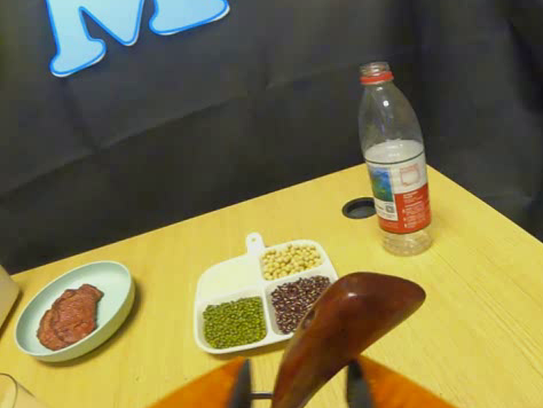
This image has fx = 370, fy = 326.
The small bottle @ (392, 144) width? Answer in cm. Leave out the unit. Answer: 5.4
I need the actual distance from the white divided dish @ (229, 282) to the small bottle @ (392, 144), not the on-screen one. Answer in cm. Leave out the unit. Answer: 24.4
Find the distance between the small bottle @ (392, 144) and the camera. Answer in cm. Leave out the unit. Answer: 31.8
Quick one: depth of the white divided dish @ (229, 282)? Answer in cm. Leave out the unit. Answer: 40.4
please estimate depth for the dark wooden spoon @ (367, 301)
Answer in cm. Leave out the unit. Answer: 10.3
